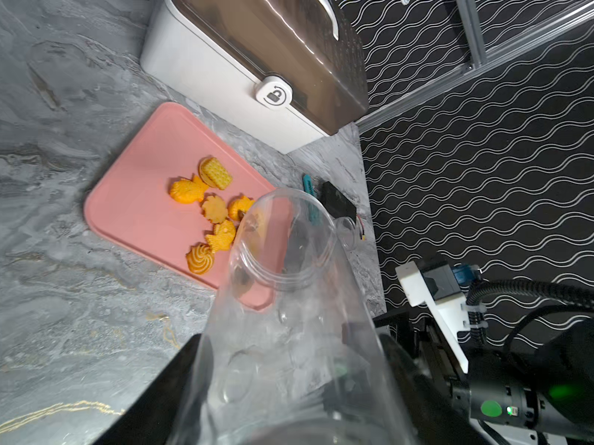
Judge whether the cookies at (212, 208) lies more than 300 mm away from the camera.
Yes

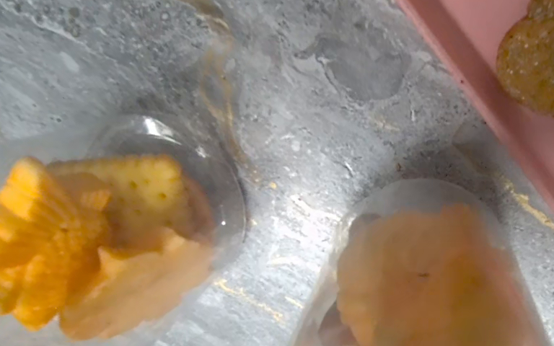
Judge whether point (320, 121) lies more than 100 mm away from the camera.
Yes

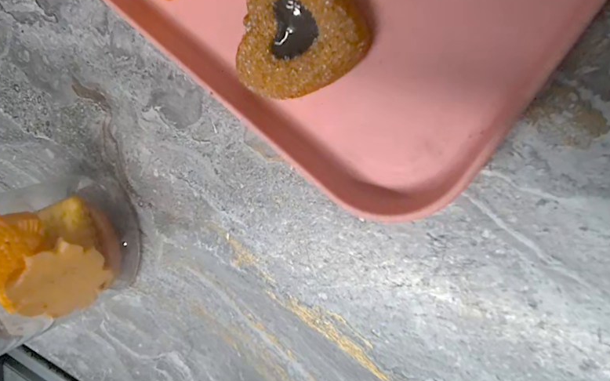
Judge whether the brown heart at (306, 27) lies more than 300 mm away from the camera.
No

